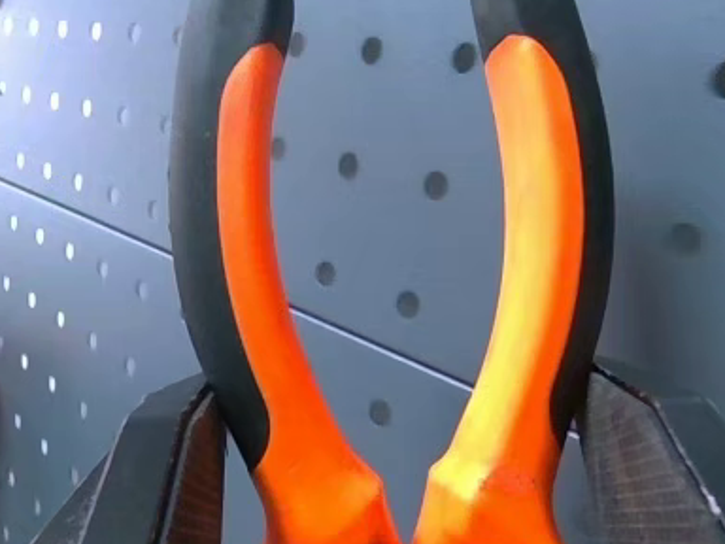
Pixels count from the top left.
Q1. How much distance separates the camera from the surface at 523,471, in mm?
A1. approx. 87 mm

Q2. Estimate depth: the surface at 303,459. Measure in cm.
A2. approx. 8.5 cm

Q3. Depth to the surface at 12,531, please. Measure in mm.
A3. approx. 276 mm

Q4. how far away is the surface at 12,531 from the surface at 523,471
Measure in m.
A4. approx. 0.257 m

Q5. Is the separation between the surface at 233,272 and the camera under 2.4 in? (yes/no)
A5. no

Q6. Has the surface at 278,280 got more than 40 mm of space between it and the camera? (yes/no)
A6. yes

